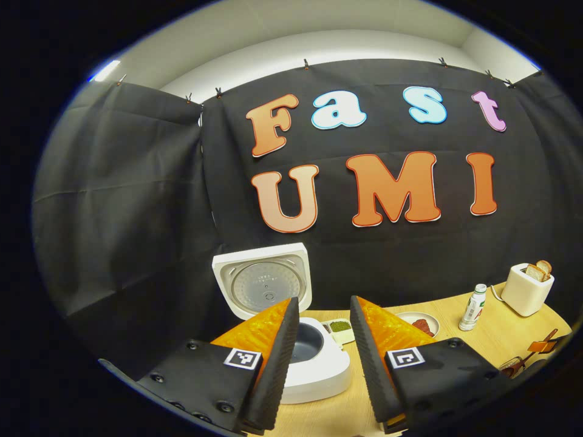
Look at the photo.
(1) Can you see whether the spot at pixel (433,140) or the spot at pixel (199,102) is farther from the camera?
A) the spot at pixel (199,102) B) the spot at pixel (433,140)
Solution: A
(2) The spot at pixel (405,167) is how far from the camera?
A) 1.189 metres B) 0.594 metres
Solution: B
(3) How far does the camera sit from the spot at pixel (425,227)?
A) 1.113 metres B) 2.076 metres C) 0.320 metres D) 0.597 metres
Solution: D
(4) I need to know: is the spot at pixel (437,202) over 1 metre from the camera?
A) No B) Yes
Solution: A
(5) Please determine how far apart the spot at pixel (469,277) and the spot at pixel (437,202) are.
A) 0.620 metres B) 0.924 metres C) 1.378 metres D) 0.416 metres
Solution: D
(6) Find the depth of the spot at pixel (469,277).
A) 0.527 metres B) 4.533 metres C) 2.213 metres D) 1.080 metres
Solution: A
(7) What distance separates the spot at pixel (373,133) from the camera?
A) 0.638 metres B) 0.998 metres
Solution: A
